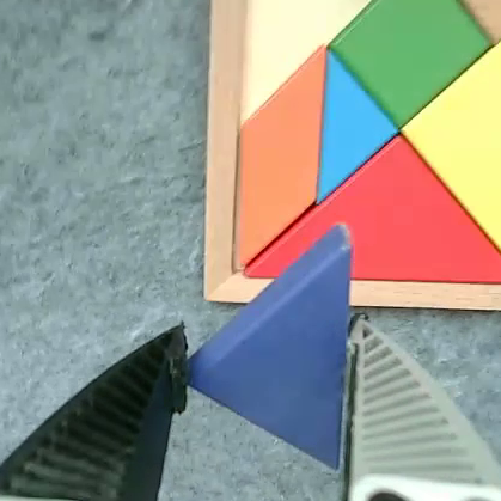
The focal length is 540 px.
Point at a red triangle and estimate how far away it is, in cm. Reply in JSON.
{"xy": [414, 233], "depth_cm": 18.3}
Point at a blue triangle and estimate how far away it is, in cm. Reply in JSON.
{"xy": [358, 128], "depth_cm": 17.5}
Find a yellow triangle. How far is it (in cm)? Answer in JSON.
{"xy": [488, 134], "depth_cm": 17.3}
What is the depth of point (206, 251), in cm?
19.0
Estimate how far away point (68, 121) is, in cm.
18.9
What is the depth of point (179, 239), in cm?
19.9
